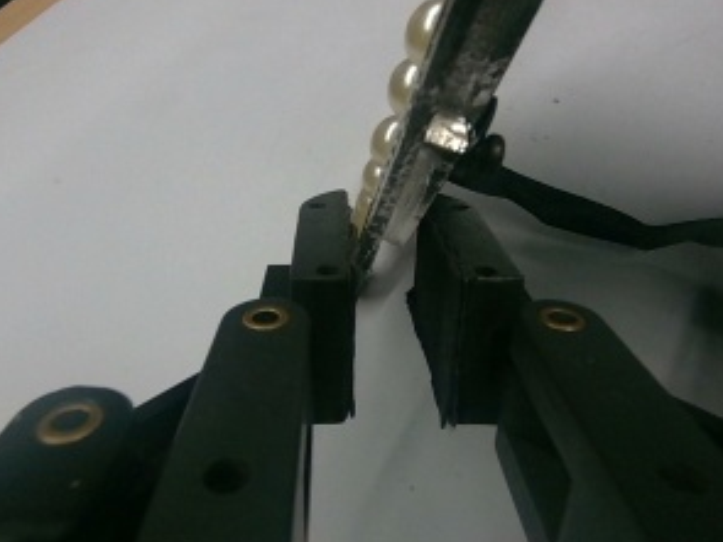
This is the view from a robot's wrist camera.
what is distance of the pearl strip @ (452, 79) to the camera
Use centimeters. It's about 6.7 centimeters away.
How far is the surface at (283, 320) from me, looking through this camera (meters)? It's about 0.076 meters away.
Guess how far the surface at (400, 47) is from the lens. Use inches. I'd estimate 8.4 inches.
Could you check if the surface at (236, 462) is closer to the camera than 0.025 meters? No
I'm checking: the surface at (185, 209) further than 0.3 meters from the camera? No
